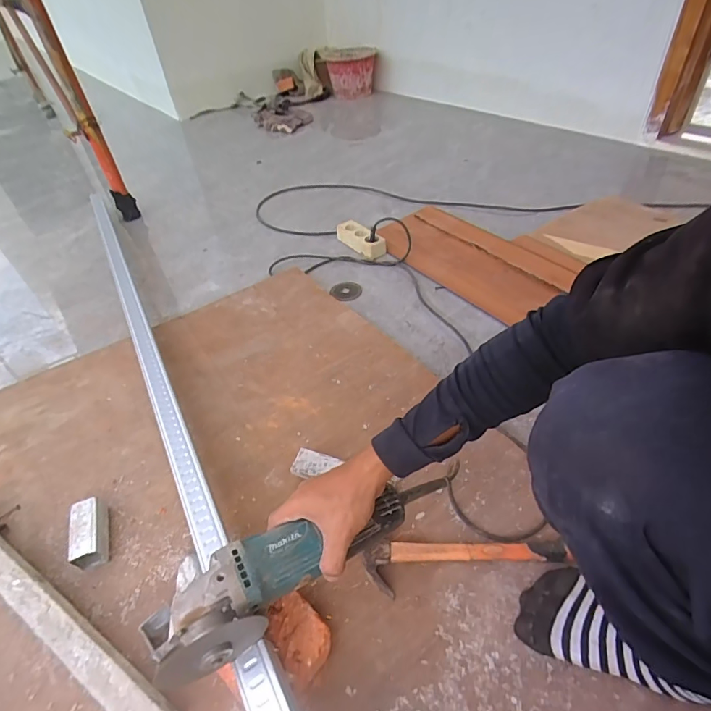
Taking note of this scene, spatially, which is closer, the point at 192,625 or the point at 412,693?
the point at 192,625

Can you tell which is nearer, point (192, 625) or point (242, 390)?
point (192, 625)

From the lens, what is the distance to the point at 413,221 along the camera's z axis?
1244mm

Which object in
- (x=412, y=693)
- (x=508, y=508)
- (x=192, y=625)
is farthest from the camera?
(x=508, y=508)

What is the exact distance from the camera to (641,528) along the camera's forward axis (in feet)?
0.632

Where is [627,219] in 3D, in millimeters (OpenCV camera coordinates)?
(682, -342, 1097)

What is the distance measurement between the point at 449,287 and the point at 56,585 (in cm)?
90.5

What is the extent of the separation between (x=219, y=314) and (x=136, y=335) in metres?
0.191

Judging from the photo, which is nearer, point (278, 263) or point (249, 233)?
point (278, 263)

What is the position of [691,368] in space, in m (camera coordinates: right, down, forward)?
(0.157, 0.006, 0.205)

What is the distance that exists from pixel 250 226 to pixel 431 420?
1.145m

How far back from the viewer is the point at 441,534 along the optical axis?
58.8 centimetres

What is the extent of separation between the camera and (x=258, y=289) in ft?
3.443

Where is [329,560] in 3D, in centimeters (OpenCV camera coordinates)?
(-2.5, 19.8, 42.2)

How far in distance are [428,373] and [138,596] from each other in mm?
548

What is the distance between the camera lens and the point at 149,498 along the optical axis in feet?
2.165

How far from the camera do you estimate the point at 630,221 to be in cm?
109.1

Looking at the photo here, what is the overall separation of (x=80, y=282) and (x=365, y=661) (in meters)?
1.175

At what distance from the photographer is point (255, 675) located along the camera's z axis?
41.2 centimetres

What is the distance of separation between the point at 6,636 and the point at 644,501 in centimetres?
71.5

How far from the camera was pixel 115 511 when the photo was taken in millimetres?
649

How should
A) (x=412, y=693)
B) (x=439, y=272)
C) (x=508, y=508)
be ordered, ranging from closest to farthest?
(x=412, y=693) → (x=508, y=508) → (x=439, y=272)

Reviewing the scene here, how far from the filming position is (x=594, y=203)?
117.5 centimetres
